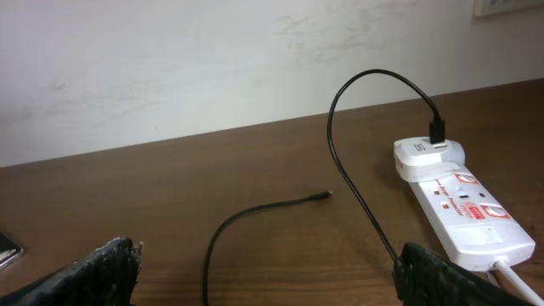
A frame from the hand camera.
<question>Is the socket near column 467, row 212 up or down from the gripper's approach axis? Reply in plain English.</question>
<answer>The gripper should go down.</answer>
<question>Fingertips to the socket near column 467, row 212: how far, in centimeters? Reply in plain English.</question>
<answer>About 26.0 cm.</answer>
